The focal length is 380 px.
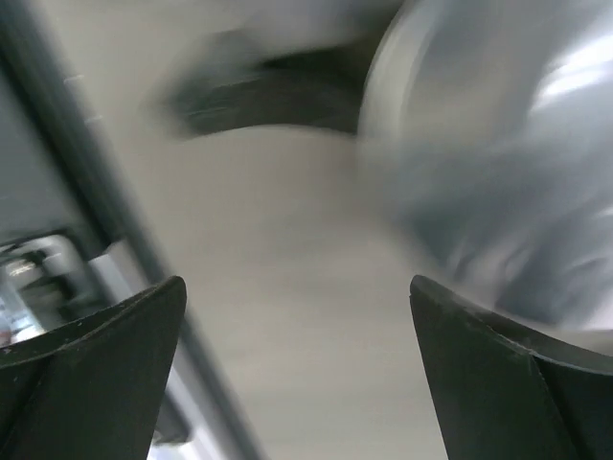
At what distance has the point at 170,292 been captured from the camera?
0.429 ft

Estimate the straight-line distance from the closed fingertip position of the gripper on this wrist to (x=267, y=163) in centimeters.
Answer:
7.3

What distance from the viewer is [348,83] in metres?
0.17

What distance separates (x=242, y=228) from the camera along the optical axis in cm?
21.5

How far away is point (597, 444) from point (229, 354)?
239 mm

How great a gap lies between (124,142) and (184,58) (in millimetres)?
60

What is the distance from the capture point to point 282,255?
218 millimetres

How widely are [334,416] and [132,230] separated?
19.5cm

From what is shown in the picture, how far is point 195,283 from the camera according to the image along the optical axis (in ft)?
0.80

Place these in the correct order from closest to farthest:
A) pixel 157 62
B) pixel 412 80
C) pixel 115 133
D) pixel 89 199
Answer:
pixel 412 80 < pixel 157 62 < pixel 115 133 < pixel 89 199

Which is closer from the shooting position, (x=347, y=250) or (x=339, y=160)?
(x=339, y=160)

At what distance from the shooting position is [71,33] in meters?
0.18

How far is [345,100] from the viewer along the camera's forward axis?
170 mm

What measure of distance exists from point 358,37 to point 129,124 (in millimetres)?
126

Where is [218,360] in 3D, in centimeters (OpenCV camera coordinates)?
(-6.5, 9.4, 27.6)

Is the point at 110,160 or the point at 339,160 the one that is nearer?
the point at 339,160

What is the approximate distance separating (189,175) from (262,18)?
0.292 feet

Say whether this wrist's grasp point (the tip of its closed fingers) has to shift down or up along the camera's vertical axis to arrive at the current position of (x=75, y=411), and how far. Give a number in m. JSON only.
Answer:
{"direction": "down", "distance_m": 0.017}

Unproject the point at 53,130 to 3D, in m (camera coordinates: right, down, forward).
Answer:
(-0.143, -0.058, 0.210)

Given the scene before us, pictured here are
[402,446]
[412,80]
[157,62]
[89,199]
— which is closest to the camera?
[412,80]

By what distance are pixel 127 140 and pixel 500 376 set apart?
203mm

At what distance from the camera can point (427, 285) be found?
0.14 metres

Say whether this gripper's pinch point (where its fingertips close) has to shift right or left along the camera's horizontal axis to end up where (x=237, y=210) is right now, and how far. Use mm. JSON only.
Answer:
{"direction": "left", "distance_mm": 35}

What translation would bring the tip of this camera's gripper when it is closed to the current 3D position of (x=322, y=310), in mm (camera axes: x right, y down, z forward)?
(13, 27, 83)

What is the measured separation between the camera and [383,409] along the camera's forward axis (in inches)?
10.38

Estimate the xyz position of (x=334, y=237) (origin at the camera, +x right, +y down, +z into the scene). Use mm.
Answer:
(15, 2, 206)

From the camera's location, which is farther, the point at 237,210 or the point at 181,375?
the point at 181,375
